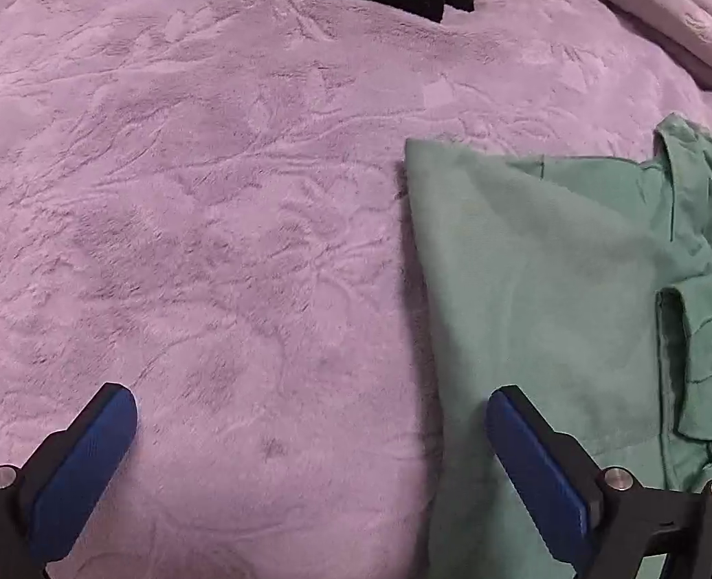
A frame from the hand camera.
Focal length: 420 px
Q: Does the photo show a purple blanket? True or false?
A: true
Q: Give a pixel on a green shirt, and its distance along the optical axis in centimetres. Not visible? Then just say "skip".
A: <568, 291>, 16.0 cm
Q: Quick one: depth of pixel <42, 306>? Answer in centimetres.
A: 11.6 cm
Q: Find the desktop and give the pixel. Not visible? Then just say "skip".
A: skip
